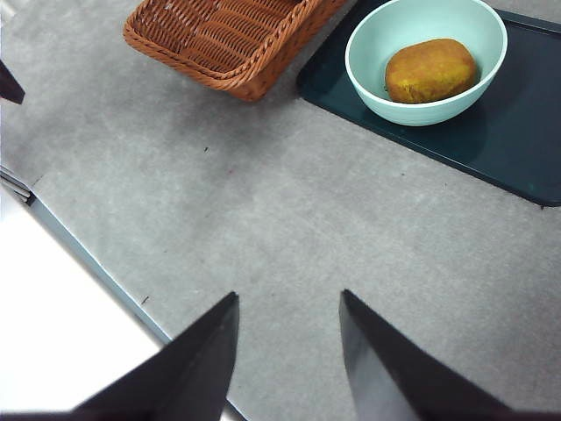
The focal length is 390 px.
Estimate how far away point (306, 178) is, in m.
0.359
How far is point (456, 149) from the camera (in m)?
0.327
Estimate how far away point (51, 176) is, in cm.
45.4
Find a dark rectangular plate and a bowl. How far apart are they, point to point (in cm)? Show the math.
Dark rectangular plate: at (503, 140), depth ≈ 31.9 cm
Bowl: at (400, 24), depth ≈ 35.4 cm
Difference in the image plane ≈ 13.2 cm
Depth difference = 35.4 - 31.9 = 3.5 cm
Distance = √(difference in the image plane² + depth difference²) = √(13.2² + 3.5²) = 13.7 cm
